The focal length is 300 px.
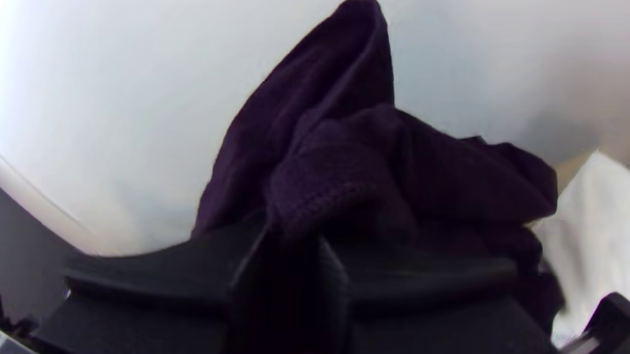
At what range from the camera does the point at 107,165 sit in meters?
0.579

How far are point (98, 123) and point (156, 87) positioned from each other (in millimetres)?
199

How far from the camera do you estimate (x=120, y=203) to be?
711 mm

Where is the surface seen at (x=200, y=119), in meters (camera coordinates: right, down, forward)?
(-0.183, -0.090, 0.447)

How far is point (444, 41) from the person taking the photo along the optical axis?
316 mm

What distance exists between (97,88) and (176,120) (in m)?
0.165

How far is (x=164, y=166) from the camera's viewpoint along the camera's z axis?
0.553m

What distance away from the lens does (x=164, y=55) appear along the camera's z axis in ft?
1.163

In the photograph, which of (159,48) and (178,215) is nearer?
(159,48)

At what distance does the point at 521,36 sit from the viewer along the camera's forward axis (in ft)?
0.949

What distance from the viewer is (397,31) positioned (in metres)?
0.315

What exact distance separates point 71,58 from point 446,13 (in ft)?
1.889

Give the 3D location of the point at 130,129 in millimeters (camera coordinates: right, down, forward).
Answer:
(-342, -82, 476)

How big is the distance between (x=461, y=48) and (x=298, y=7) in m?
0.211

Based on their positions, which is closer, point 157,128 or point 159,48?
point 159,48

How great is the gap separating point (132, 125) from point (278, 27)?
1.109 feet

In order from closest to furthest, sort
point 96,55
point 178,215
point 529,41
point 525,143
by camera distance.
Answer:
point 529,41 < point 96,55 < point 525,143 < point 178,215

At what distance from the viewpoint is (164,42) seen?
1.110ft

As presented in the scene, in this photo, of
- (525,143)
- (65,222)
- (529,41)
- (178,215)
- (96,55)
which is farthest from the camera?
(65,222)

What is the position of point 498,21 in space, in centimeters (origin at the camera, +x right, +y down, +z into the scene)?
(23.3, -18.2, 28.2)

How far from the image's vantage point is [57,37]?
1.041ft

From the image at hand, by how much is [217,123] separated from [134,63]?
16.7 centimetres
